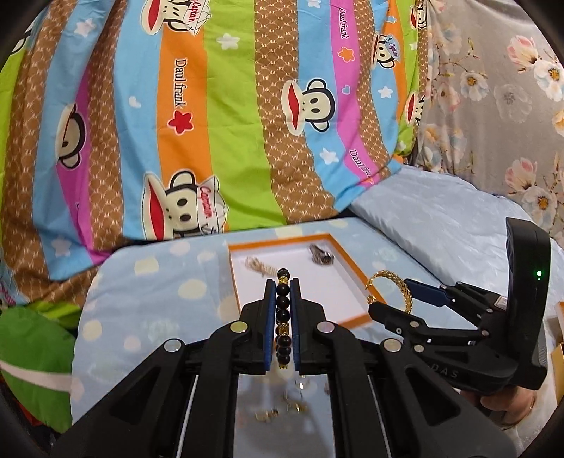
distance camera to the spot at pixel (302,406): 185 mm
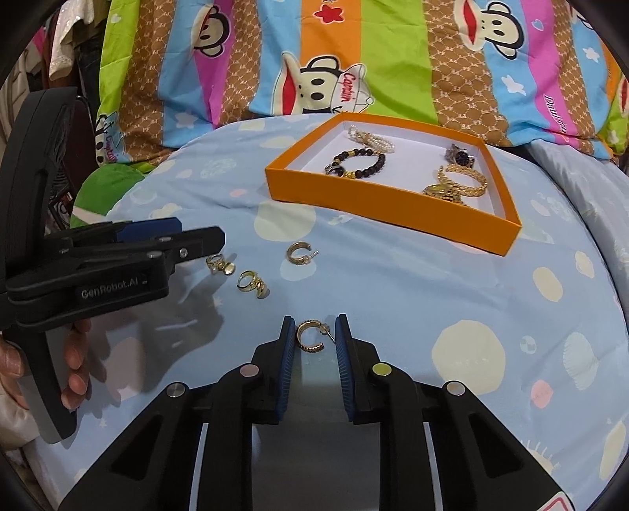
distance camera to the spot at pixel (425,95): 361 mm
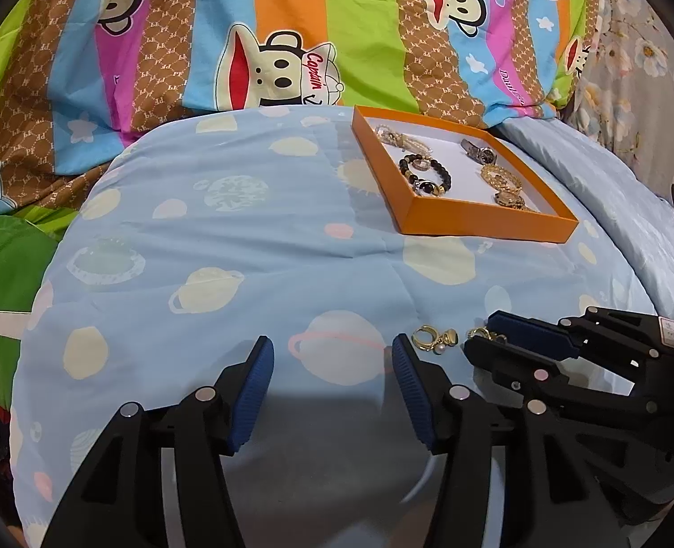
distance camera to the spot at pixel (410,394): 90 mm
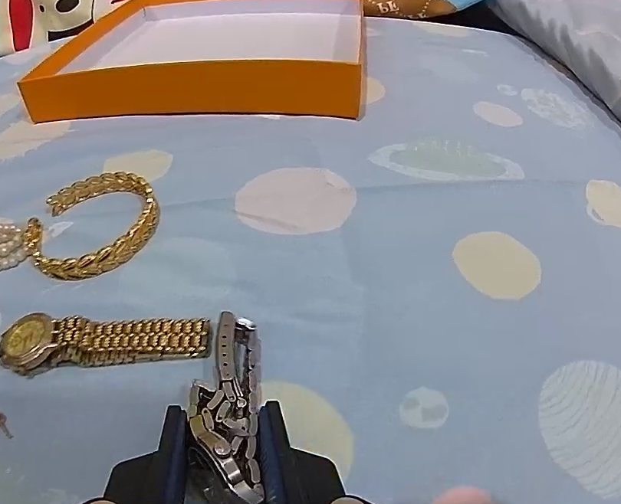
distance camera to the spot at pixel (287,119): 244 mm
